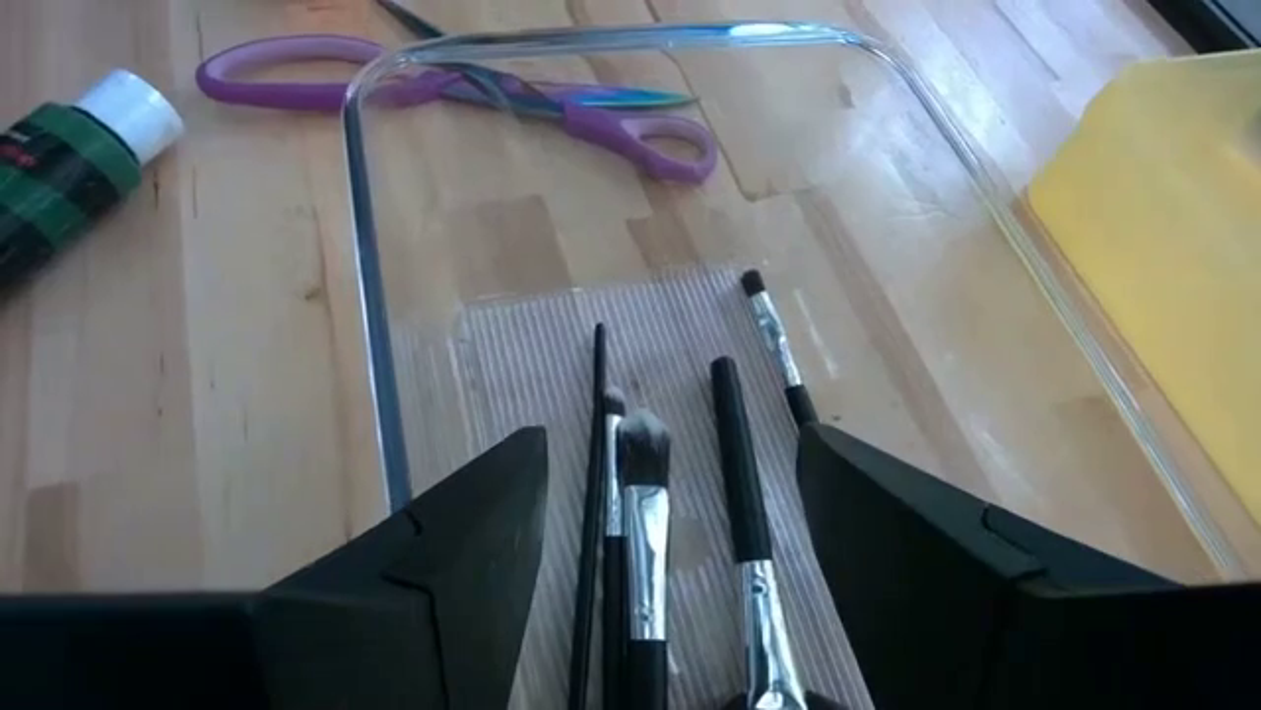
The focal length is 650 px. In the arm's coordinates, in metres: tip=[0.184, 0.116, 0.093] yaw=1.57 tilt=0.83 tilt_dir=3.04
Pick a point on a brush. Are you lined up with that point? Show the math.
Brush: pixel (641, 432)
Spot straight below the gripper: (626, 558)
Error right in the image ~ 0.005 m
Error up in the image ~ 0.042 m
Image right, in the arm's axes = (cos(yaw), sin(yaw)) = (cos(1.57), sin(1.57)) = (0.001, 1.000)
Image up, in the arm's axes = (-sin(yaw), cos(yaw)) = (-1.000, 0.001)
Move = error right * image right + error up * image up = 0.005 * (0.001, 1.000) + 0.042 * (-1.000, 0.001) = (-0.042, 0.005) m
New position = tip + move = (0.184, 0.116) + (-0.042, 0.005) = (0.142, 0.121) m
Distance to move = sqrt((-0.042)**2 + 0.005**2) = 0.042 m
Lined up (within 0.02 m)? 0.042 >= 0.02, so no
